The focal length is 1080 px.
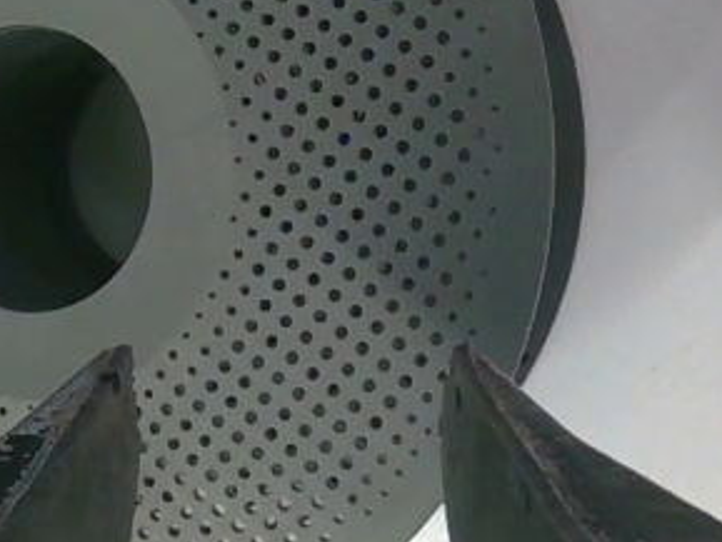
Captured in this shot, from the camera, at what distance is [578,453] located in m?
0.107

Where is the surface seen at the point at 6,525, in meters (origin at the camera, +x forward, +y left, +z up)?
(0.085, 0.028, -0.020)

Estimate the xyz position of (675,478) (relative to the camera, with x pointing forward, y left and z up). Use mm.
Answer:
(240, -68, -45)

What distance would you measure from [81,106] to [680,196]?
12.8cm

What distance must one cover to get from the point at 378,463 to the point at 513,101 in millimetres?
66

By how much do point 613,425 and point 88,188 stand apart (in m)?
0.127

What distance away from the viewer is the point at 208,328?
194 millimetres

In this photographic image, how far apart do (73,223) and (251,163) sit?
0.205 ft

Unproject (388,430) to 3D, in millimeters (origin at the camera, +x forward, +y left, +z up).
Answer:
(186, -4, -27)

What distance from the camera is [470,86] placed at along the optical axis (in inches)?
6.96

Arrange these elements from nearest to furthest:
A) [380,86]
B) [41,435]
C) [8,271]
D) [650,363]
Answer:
1. [41,435]
2. [380,86]
3. [8,271]
4. [650,363]

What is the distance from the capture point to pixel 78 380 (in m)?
0.128

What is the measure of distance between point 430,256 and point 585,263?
0.229 ft

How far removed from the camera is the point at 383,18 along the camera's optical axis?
0.179 meters

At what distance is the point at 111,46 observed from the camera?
19.5 centimetres

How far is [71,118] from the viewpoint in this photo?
8.83 inches

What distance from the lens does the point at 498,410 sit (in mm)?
117

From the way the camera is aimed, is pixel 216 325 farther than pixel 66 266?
No

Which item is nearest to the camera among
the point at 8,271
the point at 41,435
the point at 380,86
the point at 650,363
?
the point at 41,435

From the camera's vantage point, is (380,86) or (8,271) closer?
(380,86)

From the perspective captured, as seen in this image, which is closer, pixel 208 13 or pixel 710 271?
pixel 208 13

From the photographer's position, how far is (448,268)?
180mm
